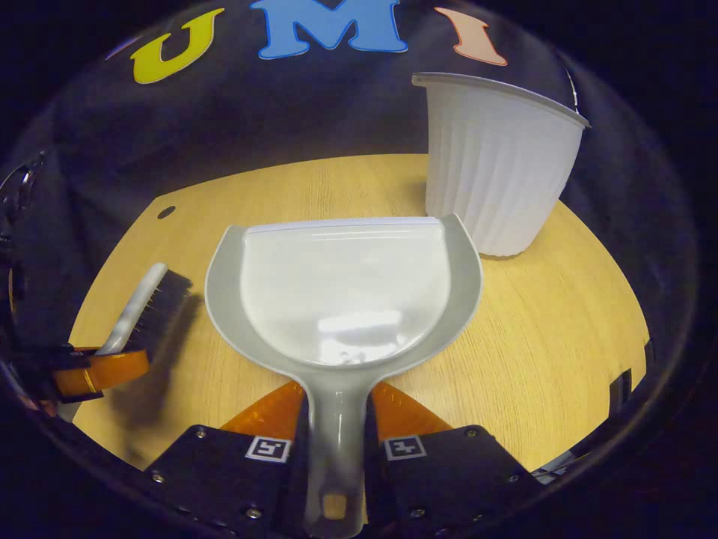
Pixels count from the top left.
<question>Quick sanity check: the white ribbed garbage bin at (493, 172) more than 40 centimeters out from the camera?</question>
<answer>no</answer>
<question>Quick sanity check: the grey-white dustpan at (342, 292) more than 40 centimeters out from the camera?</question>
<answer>no</answer>
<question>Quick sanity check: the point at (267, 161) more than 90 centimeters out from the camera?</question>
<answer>no</answer>
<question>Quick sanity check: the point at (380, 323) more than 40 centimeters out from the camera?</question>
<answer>no</answer>
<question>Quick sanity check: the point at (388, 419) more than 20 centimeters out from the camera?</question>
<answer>no</answer>
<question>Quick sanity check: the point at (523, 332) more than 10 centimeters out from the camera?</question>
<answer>yes</answer>
